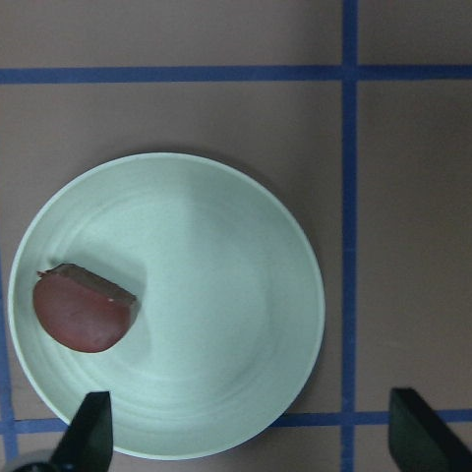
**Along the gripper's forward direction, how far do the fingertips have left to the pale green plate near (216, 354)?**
Roughly 0.150 m

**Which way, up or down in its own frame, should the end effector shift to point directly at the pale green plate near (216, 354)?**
Down

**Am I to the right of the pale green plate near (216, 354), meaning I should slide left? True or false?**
True

